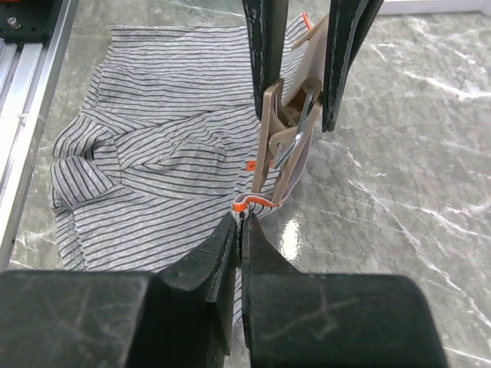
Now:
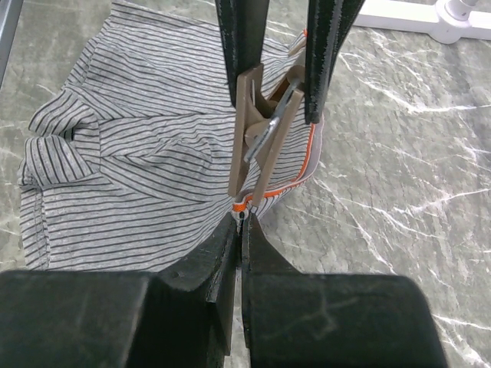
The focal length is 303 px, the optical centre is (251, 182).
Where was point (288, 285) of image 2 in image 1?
on the gripper
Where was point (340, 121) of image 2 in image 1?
[376, 116]
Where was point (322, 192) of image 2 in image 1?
[358, 193]
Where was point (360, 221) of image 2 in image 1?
[405, 224]
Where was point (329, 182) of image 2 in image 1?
[366, 182]
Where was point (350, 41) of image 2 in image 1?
[384, 31]
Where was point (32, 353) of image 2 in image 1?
on the gripper
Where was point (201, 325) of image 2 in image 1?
on the gripper
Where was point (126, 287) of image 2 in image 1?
on the gripper
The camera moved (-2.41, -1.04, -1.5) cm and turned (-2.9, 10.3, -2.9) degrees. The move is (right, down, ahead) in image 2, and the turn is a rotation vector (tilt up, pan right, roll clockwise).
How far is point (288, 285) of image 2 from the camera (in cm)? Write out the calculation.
Same point in image 1: it moves with the camera, so can't triangulate
Estimated depth ≈ 3.3 cm
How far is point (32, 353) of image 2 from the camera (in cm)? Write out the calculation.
Same point in image 1: it moves with the camera, so can't triangulate
Estimated depth ≈ 2.9 cm
